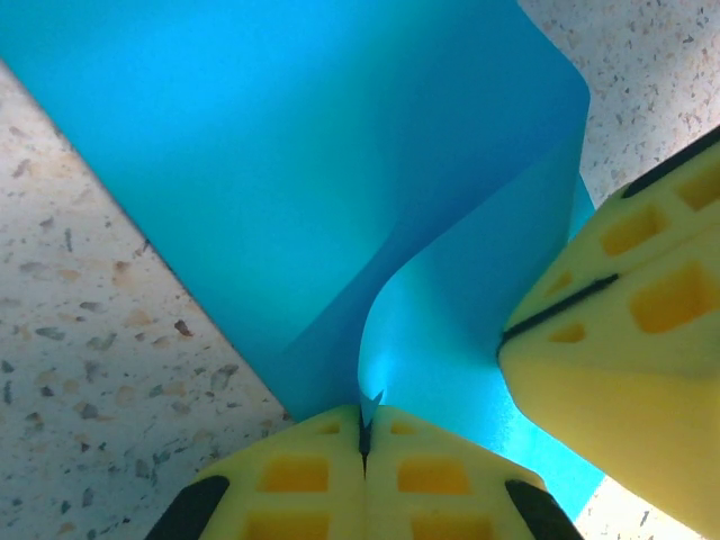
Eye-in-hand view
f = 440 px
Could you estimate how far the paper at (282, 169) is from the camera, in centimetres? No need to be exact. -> 9
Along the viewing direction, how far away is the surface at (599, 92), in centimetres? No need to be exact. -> 12
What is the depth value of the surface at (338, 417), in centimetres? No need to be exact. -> 8
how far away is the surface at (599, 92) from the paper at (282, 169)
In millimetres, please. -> 95
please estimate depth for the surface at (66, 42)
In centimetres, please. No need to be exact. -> 7
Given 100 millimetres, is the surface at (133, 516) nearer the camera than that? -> Yep.
